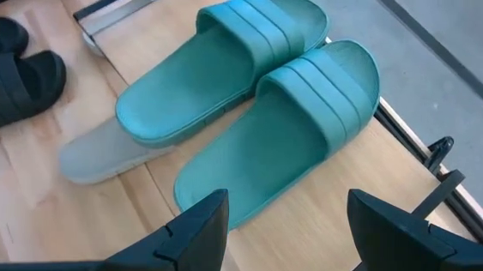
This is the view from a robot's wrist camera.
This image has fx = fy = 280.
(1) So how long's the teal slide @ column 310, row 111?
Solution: 0.256 metres
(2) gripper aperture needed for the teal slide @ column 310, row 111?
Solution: 0.087 metres
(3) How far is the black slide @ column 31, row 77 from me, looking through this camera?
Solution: 0.455 metres
